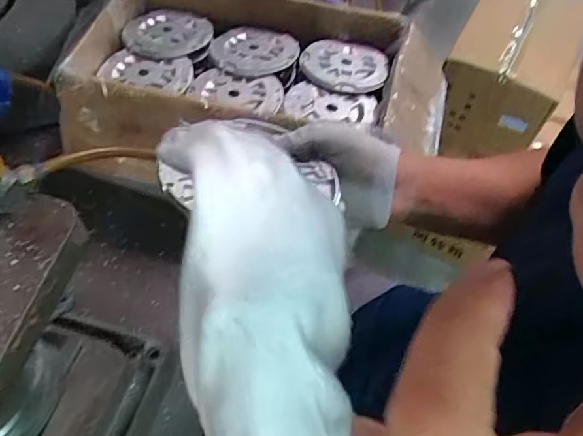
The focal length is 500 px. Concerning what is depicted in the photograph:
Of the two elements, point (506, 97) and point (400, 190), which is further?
point (506, 97)

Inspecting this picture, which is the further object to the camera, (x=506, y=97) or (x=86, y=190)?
(x=506, y=97)

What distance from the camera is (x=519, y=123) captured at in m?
1.086

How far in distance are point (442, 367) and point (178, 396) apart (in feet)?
1.899

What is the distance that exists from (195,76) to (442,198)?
44.5cm

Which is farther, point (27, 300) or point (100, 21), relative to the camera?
point (100, 21)

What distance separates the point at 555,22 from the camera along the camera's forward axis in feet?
3.413

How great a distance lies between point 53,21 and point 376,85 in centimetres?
66.3

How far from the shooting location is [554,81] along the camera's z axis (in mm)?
1052

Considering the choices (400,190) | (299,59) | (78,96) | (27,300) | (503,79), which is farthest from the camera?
(503,79)

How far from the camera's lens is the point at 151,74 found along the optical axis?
0.727 meters

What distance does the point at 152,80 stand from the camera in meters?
0.725

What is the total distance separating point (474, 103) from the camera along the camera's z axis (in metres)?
1.082

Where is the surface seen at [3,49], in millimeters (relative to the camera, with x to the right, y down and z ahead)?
(-582, -341, 1006)

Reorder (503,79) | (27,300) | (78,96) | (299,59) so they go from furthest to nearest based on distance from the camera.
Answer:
(503,79) → (299,59) → (78,96) → (27,300)

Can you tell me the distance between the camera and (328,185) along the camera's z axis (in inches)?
15.92

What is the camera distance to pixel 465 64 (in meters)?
1.057

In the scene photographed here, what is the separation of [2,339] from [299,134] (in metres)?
0.267

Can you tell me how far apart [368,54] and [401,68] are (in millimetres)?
96

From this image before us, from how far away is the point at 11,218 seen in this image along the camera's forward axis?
0.403 m

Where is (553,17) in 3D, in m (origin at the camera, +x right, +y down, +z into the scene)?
(0.548, -0.419, 1.042)

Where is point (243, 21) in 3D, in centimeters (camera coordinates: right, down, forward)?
(-7.6, -31.2, 79.0)

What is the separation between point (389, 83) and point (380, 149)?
0.968ft
